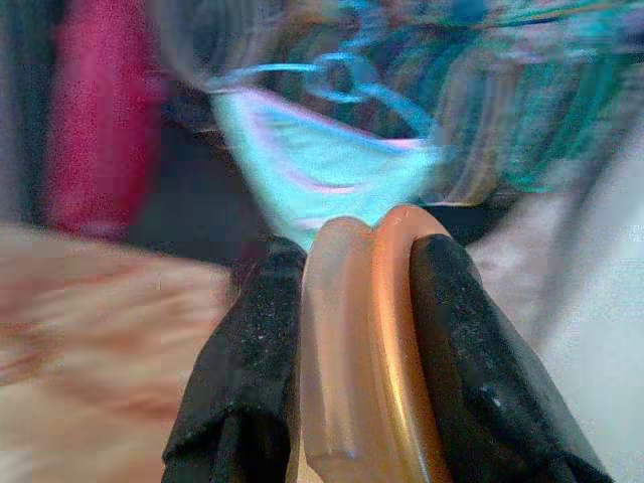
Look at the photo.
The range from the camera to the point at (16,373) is 0.261 metres.
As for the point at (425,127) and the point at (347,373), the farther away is the point at (425,127).
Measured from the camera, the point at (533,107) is 0.489 metres away.
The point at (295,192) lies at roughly 0.518 metres from the camera.
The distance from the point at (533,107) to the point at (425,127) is 0.137 metres.
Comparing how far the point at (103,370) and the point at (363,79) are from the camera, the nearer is the point at (103,370).
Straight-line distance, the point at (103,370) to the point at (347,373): 0.275 metres.
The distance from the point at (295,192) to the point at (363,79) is 0.159 metres.
